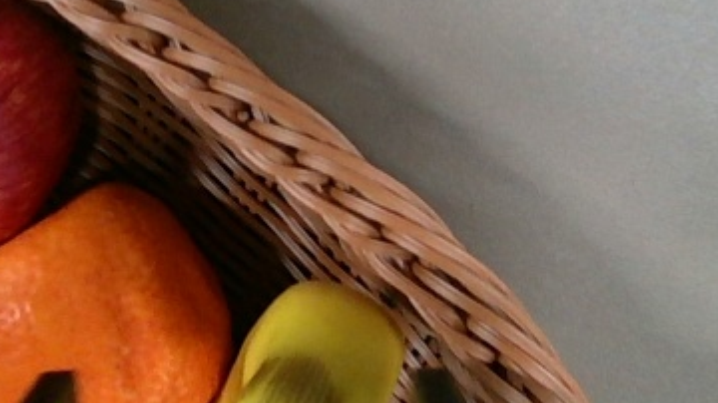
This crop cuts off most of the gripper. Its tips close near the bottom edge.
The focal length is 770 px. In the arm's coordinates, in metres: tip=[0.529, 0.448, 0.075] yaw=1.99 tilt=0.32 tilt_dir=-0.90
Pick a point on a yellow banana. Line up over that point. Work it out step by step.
Yellow banana: pixel (312, 382)
Spot straight below the gripper: (320, 291)
Gap right in the picture ≈ 0.019 m
Gap up in the picture ≈ 0.015 m (measured in the arm's xy plane; from this camera angle, the point appears below the landing spot)
Picture right, in the arm's axes = (cos(yaw), sin(yaw)) = (cos(1.99), sin(1.99)) = (-0.407, 0.913)
Picture up, in the arm's axes = (-sin(yaw), cos(yaw)) = (-0.913, -0.407)
Move = gap right × picture right + gap up × picture up = 0.019 × (-0.407, 0.913) + 0.015 × (-0.913, -0.407) = (-0.021, 0.011) m
New position = tip + move = (0.529, 0.448) + (-0.021, 0.011) = (0.508, 0.459) m
Distance to move = √((-0.021)² + 0.011²) = 0.024 m
Lined up before the move (within 0.02 m)? 0.024 ≥ 0.02, so no
